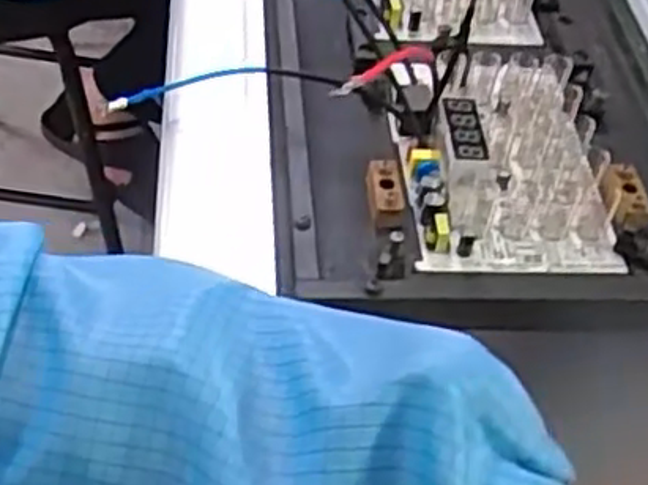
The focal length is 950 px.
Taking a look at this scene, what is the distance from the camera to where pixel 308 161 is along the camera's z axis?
1.428ft

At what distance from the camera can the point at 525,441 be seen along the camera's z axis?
248 millimetres

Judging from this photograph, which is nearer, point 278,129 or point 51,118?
point 278,129

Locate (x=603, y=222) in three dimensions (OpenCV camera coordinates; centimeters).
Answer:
(12.2, -0.9, 41.6)

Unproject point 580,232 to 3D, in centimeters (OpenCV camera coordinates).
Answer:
(11.2, -0.5, 41.5)

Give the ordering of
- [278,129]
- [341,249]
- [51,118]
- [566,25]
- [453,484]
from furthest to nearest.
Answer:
[51,118] > [566,25] > [278,129] > [341,249] > [453,484]

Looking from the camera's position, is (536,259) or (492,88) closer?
(536,259)

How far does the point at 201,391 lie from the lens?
0.837 ft

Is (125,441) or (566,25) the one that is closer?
(125,441)

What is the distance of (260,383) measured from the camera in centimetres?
26.9

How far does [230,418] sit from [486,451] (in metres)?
0.067

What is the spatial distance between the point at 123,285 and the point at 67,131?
954mm

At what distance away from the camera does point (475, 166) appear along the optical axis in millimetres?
424

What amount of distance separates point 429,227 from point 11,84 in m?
1.228

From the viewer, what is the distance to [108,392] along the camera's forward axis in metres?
0.255

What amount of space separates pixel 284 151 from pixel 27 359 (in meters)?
0.207

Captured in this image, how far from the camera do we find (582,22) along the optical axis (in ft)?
1.681

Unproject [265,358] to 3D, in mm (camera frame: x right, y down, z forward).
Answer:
(-17, 34, 278)

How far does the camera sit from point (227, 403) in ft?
0.841

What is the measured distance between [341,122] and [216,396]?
0.719ft

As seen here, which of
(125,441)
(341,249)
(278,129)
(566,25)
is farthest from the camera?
(566,25)

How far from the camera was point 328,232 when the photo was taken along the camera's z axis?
40.5cm

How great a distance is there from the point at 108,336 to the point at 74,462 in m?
0.035
